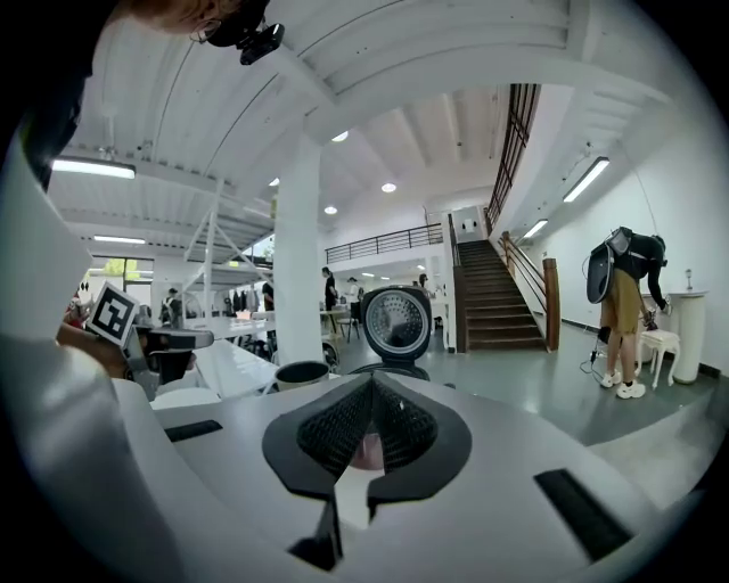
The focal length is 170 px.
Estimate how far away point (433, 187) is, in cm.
545.0
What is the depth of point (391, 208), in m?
6.303
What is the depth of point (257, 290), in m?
5.087
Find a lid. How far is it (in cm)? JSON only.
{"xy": [395, 321], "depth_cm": 60.5}
